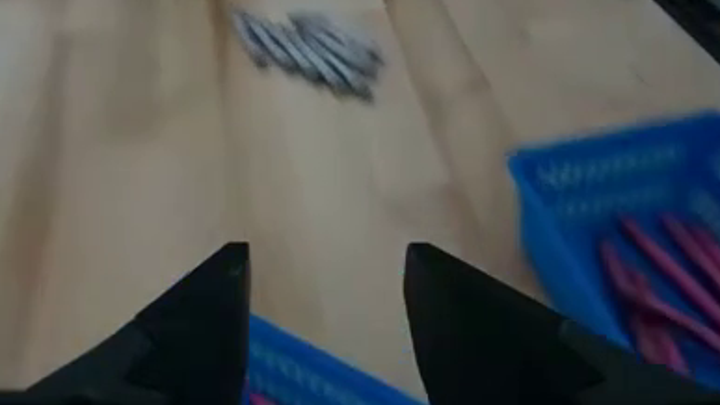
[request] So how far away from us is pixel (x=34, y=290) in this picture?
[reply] 323 millimeters.
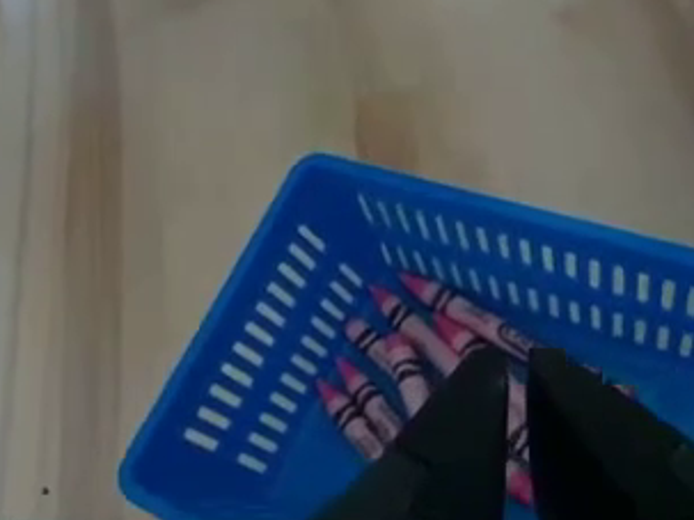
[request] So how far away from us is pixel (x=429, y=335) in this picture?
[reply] 246 millimeters.
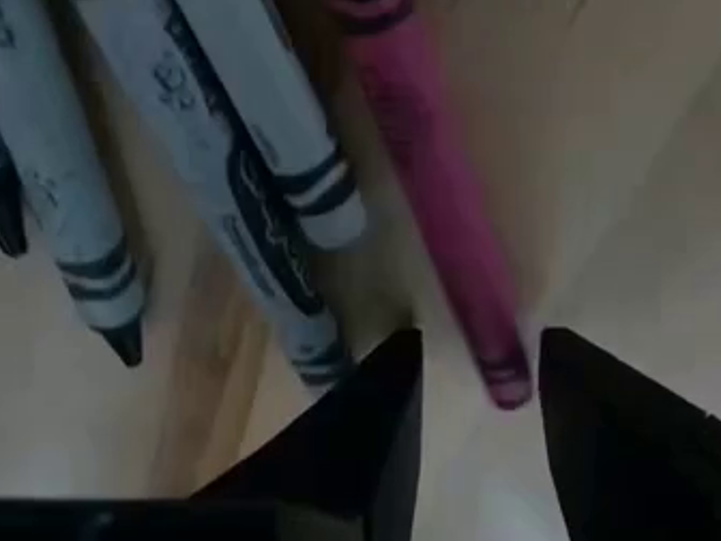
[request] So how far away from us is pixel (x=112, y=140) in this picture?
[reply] 82 millimeters.
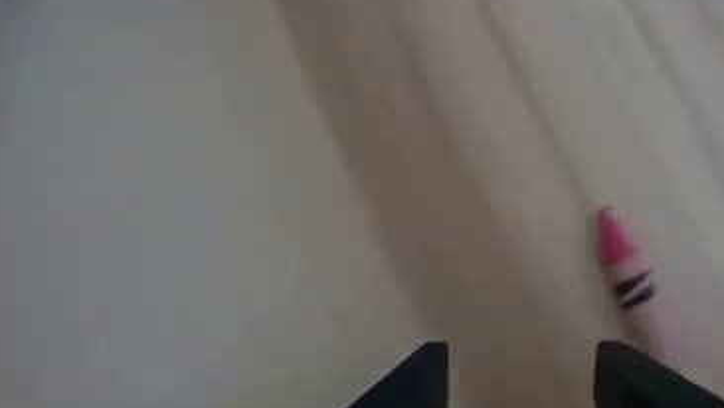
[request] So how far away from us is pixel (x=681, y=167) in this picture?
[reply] 159 millimeters.
